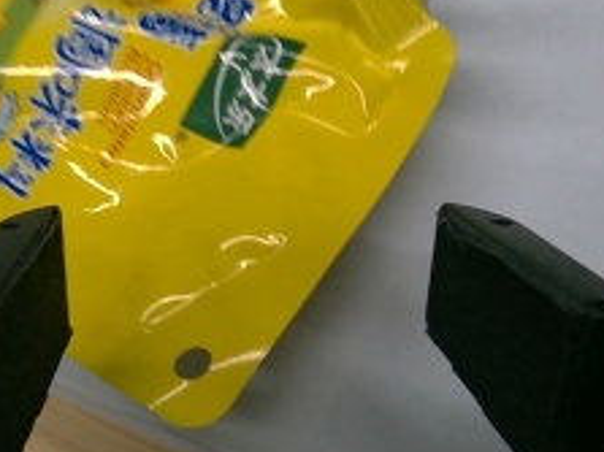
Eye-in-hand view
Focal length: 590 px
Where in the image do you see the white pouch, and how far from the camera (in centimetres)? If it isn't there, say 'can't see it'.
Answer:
can't see it
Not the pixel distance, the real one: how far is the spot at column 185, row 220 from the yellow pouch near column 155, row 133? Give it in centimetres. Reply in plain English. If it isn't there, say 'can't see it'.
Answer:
Straight line: 2.6 centimeters.
